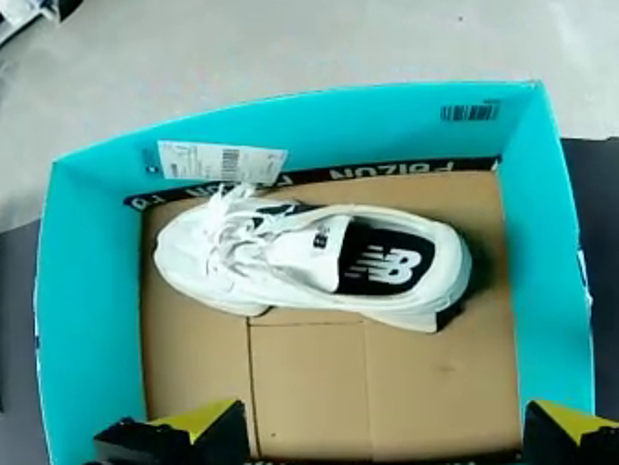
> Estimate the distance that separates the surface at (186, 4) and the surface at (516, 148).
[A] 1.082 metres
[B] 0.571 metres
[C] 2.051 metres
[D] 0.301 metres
[C] 2.051 metres
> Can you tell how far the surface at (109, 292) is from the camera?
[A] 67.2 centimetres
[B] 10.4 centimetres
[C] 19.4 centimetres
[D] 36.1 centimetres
[D] 36.1 centimetres
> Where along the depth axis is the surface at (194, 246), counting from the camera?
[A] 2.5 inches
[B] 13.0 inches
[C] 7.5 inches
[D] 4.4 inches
[B] 13.0 inches
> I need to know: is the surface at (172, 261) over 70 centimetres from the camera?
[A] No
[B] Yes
[A] No
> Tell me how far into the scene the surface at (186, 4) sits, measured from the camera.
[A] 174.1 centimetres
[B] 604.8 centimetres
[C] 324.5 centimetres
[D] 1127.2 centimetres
[A] 174.1 centimetres
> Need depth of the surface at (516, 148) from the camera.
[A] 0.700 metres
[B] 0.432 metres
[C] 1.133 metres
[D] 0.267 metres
[D] 0.267 metres
